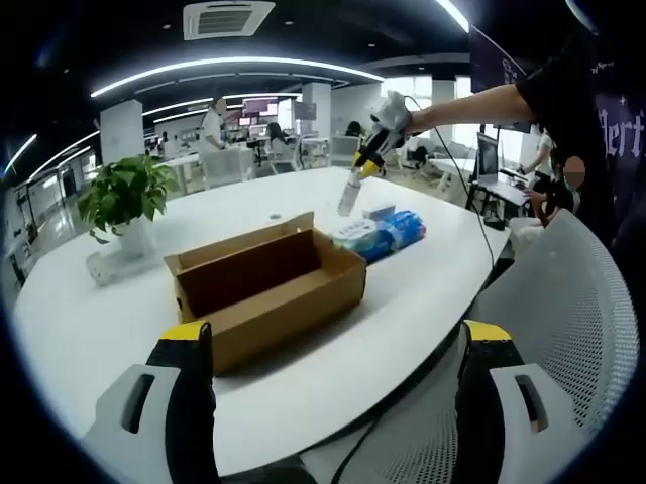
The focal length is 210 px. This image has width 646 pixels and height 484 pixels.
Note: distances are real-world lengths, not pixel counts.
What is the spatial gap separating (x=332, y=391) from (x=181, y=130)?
7108 mm

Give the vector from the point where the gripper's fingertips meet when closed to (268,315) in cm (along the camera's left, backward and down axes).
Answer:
(7.6, -11.7, 5.0)

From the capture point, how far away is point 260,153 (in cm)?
355.3

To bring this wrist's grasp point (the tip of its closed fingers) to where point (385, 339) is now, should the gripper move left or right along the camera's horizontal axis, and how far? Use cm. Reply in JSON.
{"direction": "right", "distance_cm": 8.5}

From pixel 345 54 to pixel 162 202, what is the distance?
5.46 m

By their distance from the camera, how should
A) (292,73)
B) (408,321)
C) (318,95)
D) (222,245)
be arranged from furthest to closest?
(318,95), (292,73), (222,245), (408,321)

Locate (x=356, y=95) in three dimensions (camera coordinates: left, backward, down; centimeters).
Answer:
(-75.2, -564.4, -431.0)

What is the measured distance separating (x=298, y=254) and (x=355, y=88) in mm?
6982

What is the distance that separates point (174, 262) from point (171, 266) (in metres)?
0.06

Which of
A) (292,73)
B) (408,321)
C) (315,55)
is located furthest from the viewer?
(292,73)

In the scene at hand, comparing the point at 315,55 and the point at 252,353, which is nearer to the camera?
the point at 252,353

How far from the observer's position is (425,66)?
149.86 inches

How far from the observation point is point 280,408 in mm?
197

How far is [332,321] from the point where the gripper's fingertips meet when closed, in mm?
232

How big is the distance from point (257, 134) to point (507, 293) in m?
3.86

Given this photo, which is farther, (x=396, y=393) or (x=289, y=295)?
(x=289, y=295)

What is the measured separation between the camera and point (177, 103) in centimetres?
406.5

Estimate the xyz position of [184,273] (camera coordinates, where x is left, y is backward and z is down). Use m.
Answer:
(0.247, -0.290, 0.067)

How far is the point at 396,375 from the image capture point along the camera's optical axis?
24.3cm

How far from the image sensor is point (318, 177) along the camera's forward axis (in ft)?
3.81

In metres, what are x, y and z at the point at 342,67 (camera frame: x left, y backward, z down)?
(-0.254, -4.214, -4.220)

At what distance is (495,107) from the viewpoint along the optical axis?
10.41 inches

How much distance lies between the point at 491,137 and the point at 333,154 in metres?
2.52

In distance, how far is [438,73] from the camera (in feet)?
12.48

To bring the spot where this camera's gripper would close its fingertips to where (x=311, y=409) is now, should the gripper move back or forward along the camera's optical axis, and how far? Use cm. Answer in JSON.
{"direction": "forward", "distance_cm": 7.5}

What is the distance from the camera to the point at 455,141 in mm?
4120

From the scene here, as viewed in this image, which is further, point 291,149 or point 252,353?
point 291,149
